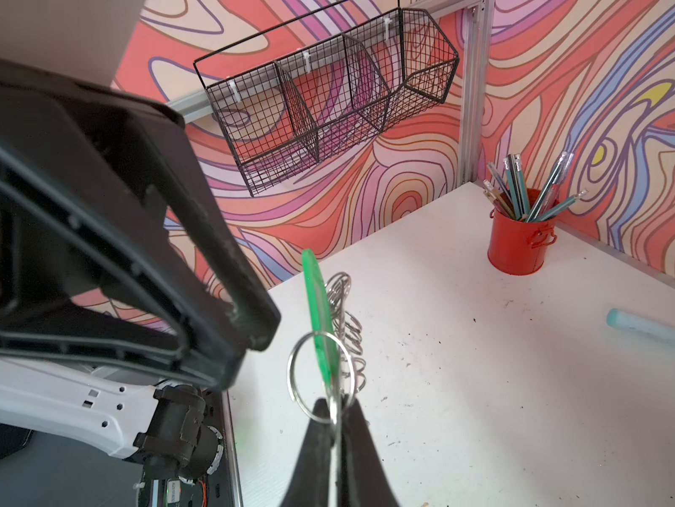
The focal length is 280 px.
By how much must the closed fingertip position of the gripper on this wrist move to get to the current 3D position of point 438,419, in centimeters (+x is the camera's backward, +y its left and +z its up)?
(-30.5, -14.4, -16.7)

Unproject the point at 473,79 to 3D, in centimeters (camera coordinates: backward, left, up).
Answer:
(-63.6, -30.1, 36.3)

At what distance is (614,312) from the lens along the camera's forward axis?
0.415 metres

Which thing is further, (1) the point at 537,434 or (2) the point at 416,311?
(2) the point at 416,311

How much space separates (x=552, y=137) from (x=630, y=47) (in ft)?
0.521

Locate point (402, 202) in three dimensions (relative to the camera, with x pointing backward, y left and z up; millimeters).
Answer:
(-757, -170, 128)

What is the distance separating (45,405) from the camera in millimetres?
274

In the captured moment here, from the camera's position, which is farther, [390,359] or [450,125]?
[450,125]

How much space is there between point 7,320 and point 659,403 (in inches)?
23.01

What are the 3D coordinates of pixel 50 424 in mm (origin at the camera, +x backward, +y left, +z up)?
(-280, 292, -163)

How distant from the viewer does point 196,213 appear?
86 mm

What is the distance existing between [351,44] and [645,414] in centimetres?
64.1

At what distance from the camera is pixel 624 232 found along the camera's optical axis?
0.517 meters

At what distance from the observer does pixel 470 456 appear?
363 millimetres

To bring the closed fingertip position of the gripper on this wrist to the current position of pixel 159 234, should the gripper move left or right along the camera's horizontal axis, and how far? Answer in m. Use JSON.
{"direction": "left", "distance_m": 0.042}

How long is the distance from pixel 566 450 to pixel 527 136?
1.771ft

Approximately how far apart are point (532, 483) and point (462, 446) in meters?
0.076

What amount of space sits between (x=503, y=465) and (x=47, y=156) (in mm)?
473

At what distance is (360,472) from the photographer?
63 mm

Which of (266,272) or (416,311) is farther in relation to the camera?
(266,272)

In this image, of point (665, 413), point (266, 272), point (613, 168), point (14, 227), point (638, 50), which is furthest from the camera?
point (266, 272)

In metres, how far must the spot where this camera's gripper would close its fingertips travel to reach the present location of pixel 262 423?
0.424

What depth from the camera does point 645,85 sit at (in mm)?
423

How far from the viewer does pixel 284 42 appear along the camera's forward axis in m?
0.459

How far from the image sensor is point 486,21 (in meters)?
0.571

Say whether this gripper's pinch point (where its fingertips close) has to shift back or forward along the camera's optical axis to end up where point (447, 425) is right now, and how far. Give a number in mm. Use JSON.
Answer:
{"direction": "forward", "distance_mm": 297}

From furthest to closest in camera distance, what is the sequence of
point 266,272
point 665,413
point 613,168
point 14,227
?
1. point 266,272
2. point 613,168
3. point 665,413
4. point 14,227
